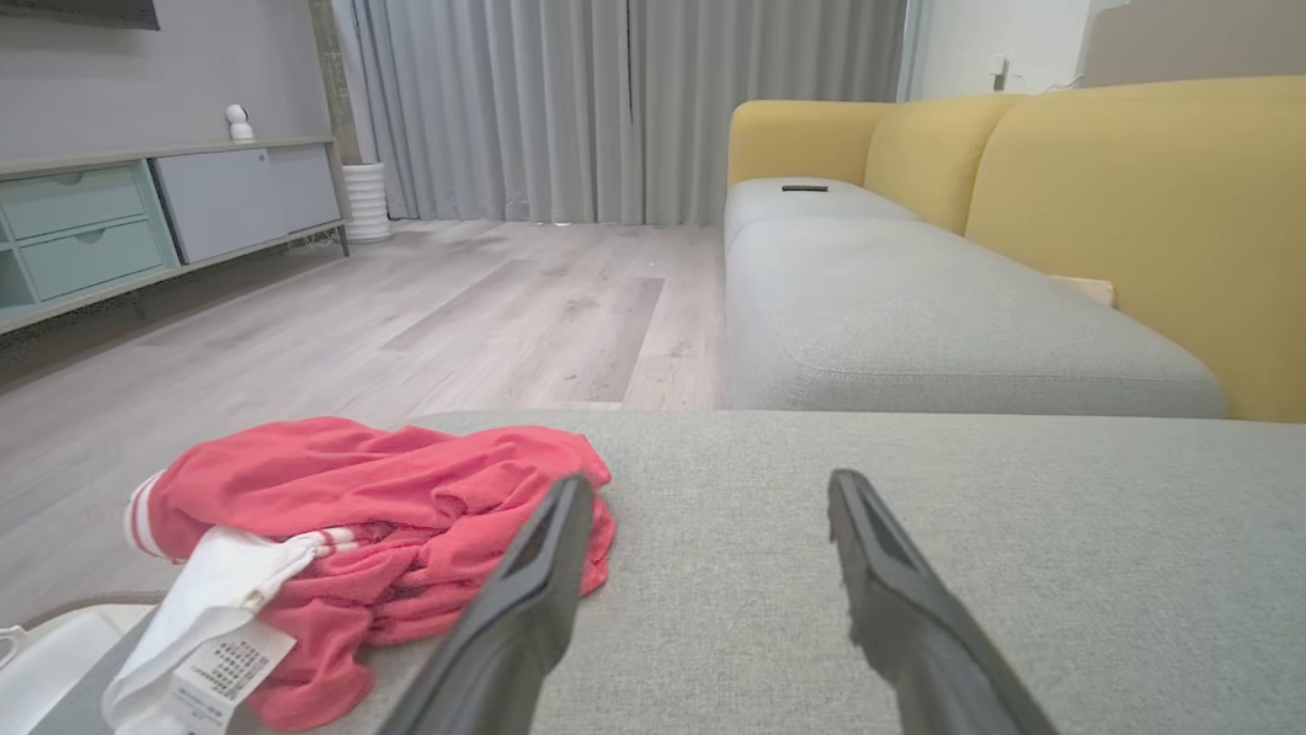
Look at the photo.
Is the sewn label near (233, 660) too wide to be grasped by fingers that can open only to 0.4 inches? Yes
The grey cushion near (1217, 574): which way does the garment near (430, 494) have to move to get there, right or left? right
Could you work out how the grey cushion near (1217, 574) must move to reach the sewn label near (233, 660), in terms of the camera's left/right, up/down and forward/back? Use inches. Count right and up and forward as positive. [-17.3, -0.6, -3.0]
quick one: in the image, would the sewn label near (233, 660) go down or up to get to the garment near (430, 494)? up
